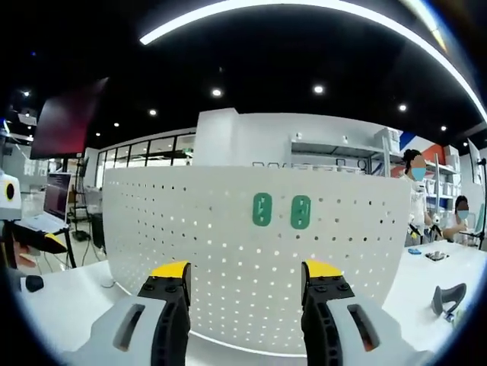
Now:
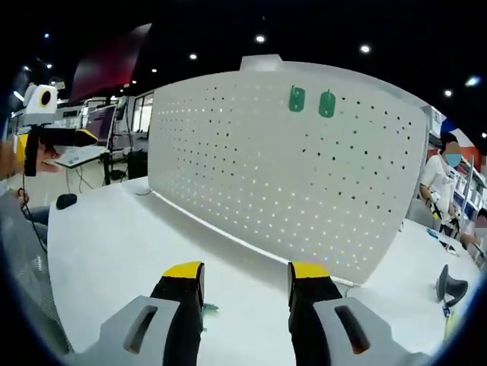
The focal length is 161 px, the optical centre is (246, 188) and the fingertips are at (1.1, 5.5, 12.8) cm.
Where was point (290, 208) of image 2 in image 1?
[271, 297]
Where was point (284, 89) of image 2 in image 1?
[246, 198]
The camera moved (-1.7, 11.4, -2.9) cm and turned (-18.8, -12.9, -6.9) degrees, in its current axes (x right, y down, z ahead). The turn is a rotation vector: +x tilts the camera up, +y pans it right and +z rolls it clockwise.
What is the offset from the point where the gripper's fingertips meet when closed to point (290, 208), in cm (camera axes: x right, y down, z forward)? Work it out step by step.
Match in image 1: (271, 297)
Lens distortion: too large to triangulate
Depth: about 28.1 cm
Right of the camera: about 8.0 cm
Down from the camera: about 3.6 cm
Offset = (right, down, depth) - fingertips = (8.0, 3.6, 28.1) - (1.1, 5.5, 12.8) = (6.9, -1.9, 15.3) cm
Between the fingers? no
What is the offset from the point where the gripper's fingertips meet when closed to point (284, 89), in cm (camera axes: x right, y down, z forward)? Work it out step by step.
Match in image 1: (246, 198)
Lens distortion: too large to triangulate
Depth: about 23.5 cm
Right of the camera: about 6.7 cm
Down from the camera: about -17.1 cm
Offset = (right, down, depth) - fingertips = (6.7, -17.1, 23.5) - (1.1, 5.5, 12.8) = (5.6, -22.6, 10.7) cm
Between the fingers? no
